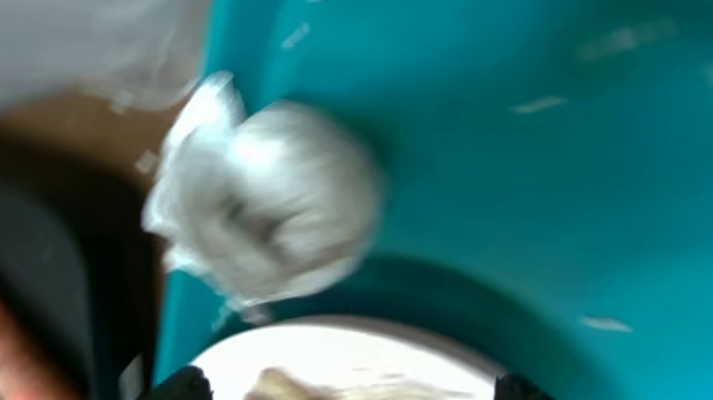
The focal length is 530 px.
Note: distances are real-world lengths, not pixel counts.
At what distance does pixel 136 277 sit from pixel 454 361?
126 mm

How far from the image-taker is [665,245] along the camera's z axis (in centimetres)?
14.3

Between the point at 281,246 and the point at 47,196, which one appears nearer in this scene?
the point at 281,246

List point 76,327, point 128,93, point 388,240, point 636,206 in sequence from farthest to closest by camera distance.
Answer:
1. point 76,327
2. point 128,93
3. point 388,240
4. point 636,206

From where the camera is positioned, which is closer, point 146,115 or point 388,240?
point 388,240

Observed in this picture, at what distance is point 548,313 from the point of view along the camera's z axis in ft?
0.530

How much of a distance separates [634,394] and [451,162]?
0.091m

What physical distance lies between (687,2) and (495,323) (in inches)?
4.04

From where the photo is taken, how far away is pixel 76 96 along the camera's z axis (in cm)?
20.6

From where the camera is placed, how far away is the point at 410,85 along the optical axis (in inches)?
6.08

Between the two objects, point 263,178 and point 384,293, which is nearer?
point 263,178

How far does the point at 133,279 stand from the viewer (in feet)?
0.667

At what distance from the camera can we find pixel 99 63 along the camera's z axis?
0.636ft

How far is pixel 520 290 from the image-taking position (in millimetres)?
162

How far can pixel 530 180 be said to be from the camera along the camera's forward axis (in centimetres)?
15.1

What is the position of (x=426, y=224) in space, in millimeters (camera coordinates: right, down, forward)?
(22, 8, 167)

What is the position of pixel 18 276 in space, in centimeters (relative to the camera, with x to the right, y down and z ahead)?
(-16.3, 3.7, 25.0)

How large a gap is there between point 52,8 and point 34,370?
0.537 ft

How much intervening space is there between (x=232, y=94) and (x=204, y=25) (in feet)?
0.089

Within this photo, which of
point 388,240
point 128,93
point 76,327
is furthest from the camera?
point 76,327

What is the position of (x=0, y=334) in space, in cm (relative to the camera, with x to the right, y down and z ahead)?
(-16.7, 6.3, 24.2)

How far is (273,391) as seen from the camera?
0.205 metres

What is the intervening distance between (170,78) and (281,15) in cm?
5.0
